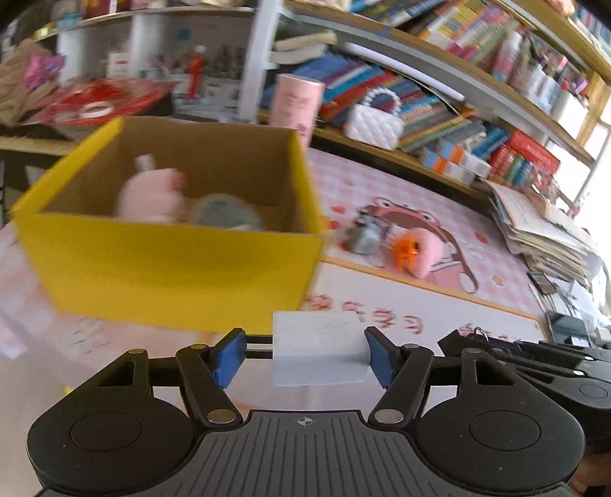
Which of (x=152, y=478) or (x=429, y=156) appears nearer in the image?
(x=152, y=478)

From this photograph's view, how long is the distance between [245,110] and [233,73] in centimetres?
22.8

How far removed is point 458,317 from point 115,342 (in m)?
0.393

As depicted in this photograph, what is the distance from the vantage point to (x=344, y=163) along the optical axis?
0.600 metres

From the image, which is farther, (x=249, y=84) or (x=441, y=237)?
(x=249, y=84)

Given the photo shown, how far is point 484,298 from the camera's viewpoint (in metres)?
0.382

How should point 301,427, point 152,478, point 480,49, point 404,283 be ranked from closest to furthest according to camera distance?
point 152,478, point 301,427, point 404,283, point 480,49

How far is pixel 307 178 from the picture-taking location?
9.13 inches

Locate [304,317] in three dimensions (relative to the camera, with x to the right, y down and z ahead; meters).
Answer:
(-0.001, 0.027, 0.142)

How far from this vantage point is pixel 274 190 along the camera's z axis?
379 millimetres

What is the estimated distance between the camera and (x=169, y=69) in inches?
25.74

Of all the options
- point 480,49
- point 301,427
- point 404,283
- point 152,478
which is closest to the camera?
point 152,478

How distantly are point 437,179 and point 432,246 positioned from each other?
38.2cm

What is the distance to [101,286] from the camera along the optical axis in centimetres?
18.2

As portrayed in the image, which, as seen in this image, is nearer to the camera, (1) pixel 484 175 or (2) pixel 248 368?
(2) pixel 248 368

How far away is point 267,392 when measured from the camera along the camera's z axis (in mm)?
215

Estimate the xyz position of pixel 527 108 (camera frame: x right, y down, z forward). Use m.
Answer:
(0.541, -0.380, 0.458)

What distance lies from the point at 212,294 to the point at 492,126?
815mm

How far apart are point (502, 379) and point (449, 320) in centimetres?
28.8

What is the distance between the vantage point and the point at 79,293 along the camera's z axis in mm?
185

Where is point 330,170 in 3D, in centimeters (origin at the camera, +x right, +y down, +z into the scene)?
(4.7, -18.6, 54.8)

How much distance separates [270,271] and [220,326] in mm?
81

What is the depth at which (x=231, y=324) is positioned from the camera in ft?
0.762
